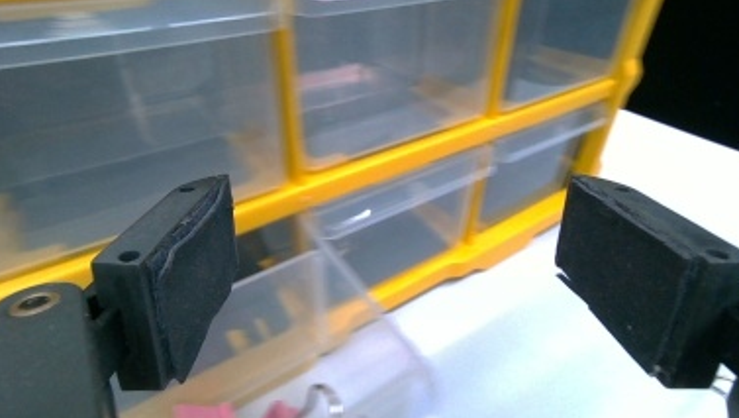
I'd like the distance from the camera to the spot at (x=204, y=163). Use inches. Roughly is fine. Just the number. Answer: 6
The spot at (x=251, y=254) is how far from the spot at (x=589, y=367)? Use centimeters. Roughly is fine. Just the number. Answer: 21
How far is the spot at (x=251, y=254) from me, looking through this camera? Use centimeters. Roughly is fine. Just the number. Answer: 19
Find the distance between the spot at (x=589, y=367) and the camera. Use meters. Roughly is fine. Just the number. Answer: 0.25
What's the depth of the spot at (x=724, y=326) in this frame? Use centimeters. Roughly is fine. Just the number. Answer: 7
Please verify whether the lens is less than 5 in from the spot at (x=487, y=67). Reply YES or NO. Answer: NO
